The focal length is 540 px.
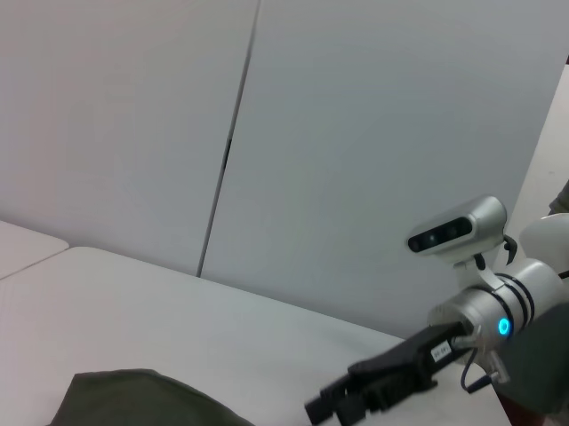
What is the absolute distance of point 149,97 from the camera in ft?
2.405

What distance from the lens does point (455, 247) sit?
1.569ft

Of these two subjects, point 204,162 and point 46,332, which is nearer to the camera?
point 46,332

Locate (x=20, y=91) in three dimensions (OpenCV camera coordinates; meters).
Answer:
(-0.354, -0.172, 0.754)

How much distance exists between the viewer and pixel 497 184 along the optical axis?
70.3cm

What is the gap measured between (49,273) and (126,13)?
1.143ft

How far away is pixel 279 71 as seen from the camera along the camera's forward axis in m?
0.705

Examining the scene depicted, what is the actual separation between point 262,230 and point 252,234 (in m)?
0.017

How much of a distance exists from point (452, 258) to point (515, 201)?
10.37 inches

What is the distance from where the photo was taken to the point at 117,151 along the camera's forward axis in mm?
755

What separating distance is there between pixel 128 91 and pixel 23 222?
25.2 centimetres

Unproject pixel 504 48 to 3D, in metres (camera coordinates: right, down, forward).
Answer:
(0.276, -0.206, 0.668)

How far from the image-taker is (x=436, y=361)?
43.4 cm

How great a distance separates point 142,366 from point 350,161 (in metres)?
0.371

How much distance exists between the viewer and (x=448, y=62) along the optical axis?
2.226 ft

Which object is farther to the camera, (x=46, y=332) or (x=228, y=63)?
(x=228, y=63)

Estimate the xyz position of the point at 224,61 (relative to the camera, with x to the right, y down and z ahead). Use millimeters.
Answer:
(-70, -203, 711)

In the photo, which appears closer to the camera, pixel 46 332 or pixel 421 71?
pixel 46 332

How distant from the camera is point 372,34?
2.238 feet

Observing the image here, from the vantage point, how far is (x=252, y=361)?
57.3cm

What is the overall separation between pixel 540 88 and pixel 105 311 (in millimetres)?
581
